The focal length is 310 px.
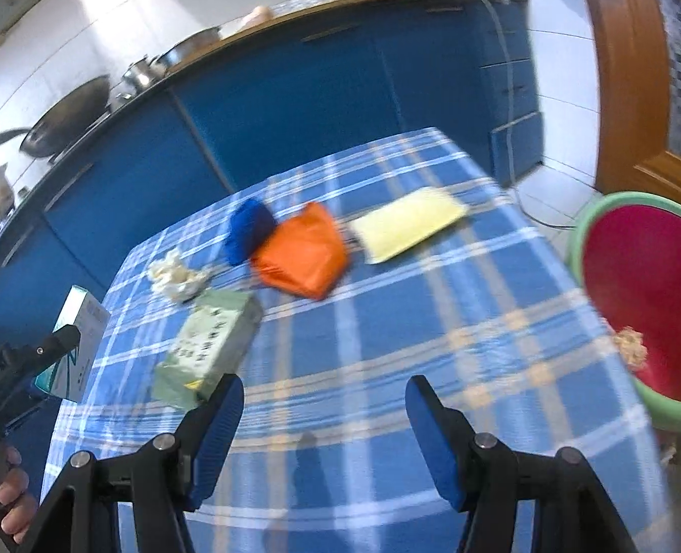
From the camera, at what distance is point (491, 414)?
0.133 meters

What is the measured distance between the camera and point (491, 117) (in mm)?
886

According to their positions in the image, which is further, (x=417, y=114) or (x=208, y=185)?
(x=417, y=114)

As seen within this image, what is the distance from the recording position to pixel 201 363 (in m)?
0.196

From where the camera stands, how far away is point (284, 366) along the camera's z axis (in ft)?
0.657

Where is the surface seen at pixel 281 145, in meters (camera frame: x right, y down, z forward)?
(-0.126, -0.294, 0.638)

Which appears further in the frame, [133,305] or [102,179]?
[102,179]

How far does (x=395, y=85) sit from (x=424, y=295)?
2.309 ft

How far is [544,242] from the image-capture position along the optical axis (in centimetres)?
19.5

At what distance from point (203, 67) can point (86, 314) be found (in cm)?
53.0

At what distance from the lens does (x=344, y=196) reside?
0.330 m

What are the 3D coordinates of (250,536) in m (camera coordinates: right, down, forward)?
(-0.048, 0.143, 0.121)

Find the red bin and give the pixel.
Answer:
(657,304)

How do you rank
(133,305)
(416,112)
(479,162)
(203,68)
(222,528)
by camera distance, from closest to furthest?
(222,528) < (133,305) < (203,68) < (416,112) < (479,162)

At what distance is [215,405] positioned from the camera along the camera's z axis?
87mm

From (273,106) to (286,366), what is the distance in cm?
58.3

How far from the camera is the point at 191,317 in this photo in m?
0.231

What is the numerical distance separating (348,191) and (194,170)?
413mm
